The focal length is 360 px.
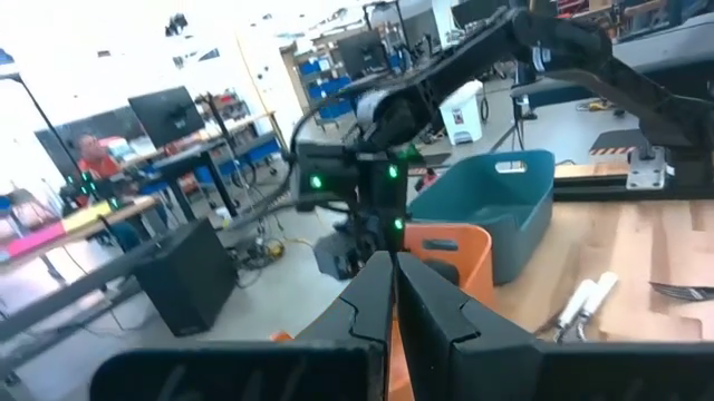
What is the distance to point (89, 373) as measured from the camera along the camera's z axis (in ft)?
7.198

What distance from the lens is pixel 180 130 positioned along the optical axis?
299.6 cm

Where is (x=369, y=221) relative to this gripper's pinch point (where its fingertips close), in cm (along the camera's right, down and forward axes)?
(0.1, 0.0, 29.3)

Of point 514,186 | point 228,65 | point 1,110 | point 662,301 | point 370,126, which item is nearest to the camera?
point 370,126

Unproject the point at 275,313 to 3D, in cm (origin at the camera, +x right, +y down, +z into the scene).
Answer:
(-52.3, 67.5, 221.4)

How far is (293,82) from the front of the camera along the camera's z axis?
17.406ft

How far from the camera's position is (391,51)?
468.4 cm

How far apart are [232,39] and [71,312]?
3.840m

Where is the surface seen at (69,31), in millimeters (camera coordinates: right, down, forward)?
(-3098, -1838, 3811)

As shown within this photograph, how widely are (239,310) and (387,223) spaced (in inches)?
88.26

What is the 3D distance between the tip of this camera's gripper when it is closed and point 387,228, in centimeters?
29.5

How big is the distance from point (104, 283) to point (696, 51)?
291.8cm

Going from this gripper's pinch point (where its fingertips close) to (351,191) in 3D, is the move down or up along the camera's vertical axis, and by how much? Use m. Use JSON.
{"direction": "up", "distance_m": 0.033}

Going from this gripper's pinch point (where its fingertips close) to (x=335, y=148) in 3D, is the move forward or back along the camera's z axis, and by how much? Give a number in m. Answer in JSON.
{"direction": "forward", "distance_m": 0.281}

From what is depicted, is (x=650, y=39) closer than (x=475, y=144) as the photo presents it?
Yes

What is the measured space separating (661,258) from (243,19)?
5497 millimetres

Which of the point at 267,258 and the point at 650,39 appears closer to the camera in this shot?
the point at 650,39

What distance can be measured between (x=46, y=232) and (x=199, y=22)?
3.470 meters

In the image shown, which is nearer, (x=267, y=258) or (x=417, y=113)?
(x=417, y=113)

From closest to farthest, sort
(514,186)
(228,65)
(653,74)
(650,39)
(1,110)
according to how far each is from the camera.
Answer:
(514,186) < (653,74) < (650,39) < (1,110) < (228,65)

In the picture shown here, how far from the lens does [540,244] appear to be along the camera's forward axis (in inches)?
23.28

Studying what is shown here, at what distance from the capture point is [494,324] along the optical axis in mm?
63

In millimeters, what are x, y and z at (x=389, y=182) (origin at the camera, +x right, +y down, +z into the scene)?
(33, -24, 399)

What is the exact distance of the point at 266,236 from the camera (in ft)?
11.036

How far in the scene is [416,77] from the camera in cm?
38.6

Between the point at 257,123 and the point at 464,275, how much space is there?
4.924m

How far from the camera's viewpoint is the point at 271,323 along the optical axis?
6.984 ft
